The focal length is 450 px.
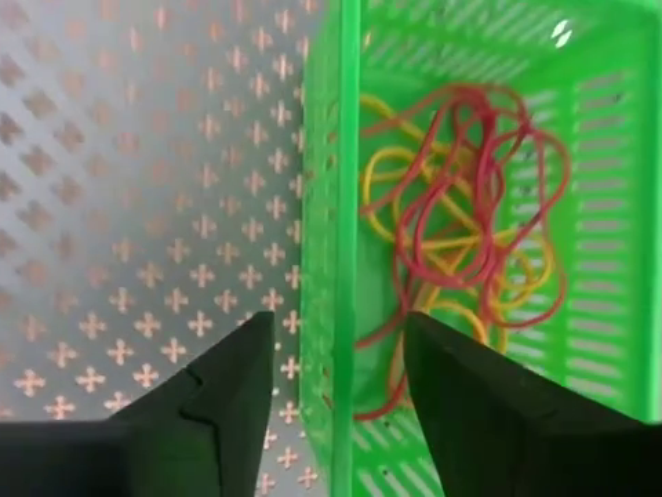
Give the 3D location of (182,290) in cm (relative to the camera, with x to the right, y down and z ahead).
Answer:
(-9.4, 2.7, 27.9)

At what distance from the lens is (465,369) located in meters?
0.079

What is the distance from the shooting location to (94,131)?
10.32 inches

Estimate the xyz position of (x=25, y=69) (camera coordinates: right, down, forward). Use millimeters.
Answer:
(-175, -102, 246)

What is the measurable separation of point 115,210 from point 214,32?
5.24 inches

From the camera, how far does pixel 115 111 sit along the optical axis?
26.7 cm

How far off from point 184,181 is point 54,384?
5.61 inches

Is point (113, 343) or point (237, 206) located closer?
point (113, 343)

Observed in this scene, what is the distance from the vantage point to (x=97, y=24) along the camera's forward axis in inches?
10.29

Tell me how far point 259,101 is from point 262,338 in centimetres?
24.4

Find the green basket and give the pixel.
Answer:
(632,207)

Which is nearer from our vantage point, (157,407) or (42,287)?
(157,407)

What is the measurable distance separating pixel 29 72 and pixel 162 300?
0.499ft

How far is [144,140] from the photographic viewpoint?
274 mm

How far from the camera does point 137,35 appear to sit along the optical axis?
271 mm

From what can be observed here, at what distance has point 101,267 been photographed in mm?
263

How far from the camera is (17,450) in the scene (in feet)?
0.111
